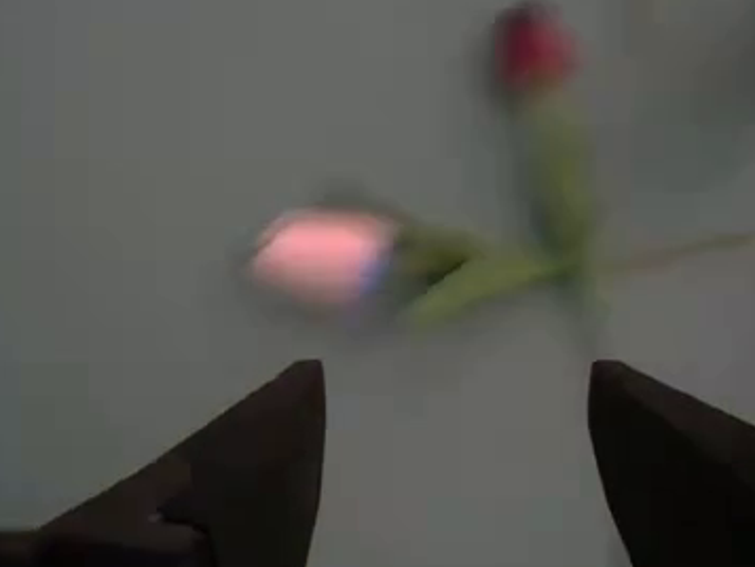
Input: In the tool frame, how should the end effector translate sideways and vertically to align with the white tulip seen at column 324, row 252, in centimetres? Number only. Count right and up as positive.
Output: [-3.9, -2.8]
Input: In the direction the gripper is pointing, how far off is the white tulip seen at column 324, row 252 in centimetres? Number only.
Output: 16.0
